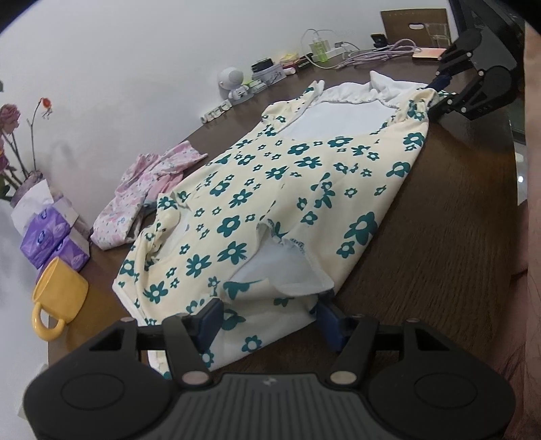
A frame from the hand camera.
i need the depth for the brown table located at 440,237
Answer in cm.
Around 16.1 cm.
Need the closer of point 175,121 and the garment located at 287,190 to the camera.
The garment located at 287,190.
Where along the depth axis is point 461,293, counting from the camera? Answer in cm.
Around 12.8 cm.
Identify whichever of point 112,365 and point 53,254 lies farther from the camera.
Point 53,254.
